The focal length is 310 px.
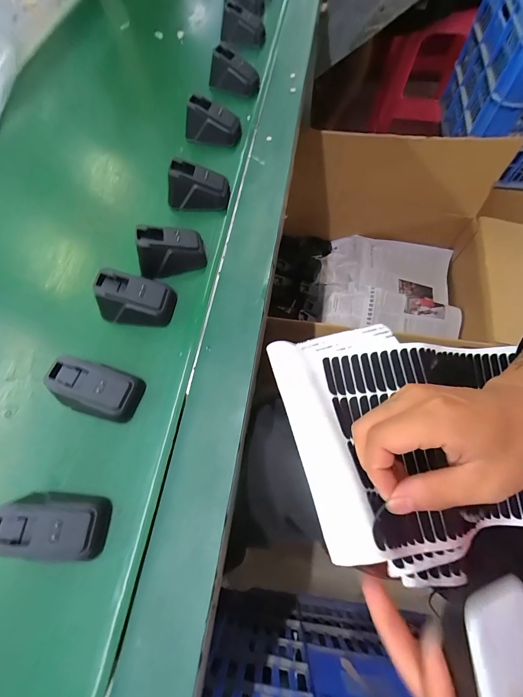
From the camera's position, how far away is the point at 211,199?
1.157 ft

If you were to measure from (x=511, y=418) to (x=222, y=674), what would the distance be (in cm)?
40.4

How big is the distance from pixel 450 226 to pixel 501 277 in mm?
183

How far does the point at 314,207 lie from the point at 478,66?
47.2cm

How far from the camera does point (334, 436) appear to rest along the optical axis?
0.250 meters

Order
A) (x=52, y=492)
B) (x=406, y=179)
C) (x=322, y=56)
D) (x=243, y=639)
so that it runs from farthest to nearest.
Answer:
(x=322, y=56) → (x=406, y=179) → (x=243, y=639) → (x=52, y=492)

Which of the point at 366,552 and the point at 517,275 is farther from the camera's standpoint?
the point at 517,275

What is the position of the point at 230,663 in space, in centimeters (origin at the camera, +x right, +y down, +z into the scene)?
(-3.6, 37.1, 36.5)

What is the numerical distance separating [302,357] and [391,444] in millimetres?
120

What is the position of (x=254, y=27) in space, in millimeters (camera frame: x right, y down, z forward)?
(-11, -528, 510)

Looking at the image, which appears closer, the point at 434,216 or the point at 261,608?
the point at 261,608

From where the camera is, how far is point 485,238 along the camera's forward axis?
0.749m

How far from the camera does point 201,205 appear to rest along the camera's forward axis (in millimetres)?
360

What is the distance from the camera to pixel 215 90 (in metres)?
0.455

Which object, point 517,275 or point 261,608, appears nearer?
point 261,608

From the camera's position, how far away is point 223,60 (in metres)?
0.437

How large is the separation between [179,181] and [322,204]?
0.603 metres

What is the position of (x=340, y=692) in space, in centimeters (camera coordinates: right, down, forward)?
(8.3, 36.5, 32.9)

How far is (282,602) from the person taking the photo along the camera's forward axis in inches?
22.46

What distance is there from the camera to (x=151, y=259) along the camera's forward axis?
31.0 centimetres

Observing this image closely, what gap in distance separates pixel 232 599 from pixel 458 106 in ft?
4.213

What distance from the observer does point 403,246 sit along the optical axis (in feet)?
2.853

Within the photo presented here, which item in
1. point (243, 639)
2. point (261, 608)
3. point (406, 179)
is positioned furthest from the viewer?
point (406, 179)
